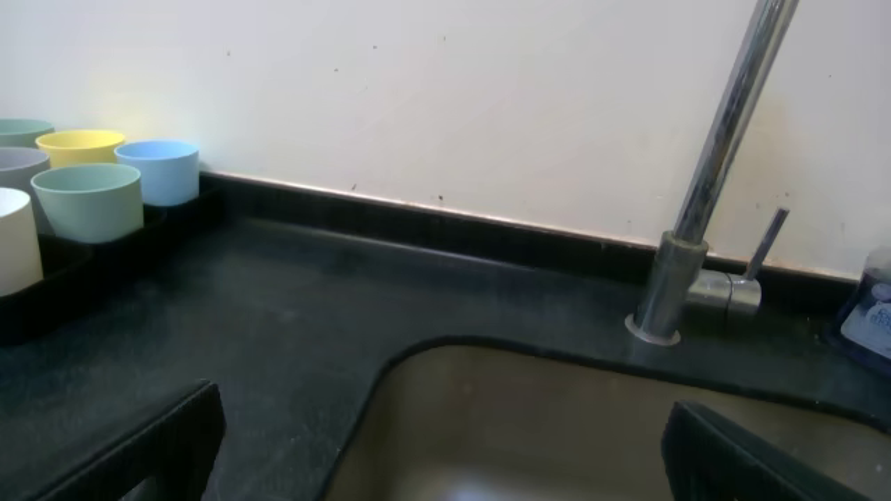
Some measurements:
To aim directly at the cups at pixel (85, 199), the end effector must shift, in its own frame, down.
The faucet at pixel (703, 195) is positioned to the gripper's right.
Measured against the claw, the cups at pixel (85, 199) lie left.
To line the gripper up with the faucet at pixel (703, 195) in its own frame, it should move 20.7 centimetres right and 5.9 centimetres down.
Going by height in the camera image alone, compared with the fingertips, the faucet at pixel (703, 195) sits higher.
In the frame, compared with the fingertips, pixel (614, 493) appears lower.
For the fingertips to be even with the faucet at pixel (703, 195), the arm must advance 27.9 centimetres.
